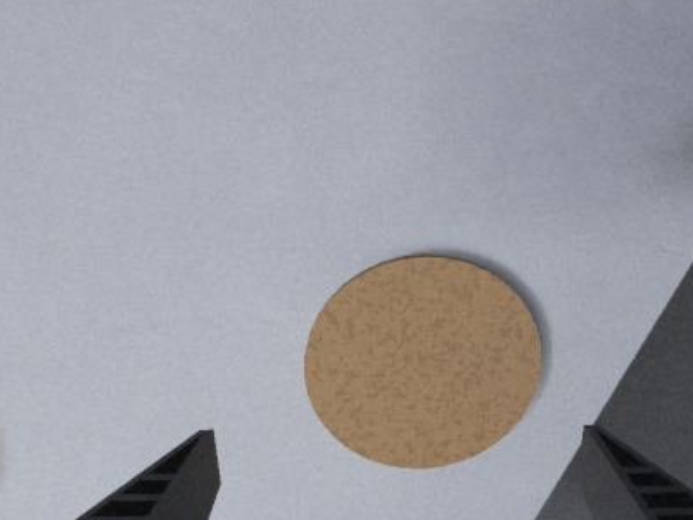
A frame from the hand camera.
* **viewer distance to the coaster @ (422, 361):** 25.2 cm
* **straight-line distance the coaster @ (422, 361) to the spot at (26, 113):** 17.9 cm
* **distance from the spot at (249, 456) to the spot at (657, 54):** 24.1 cm
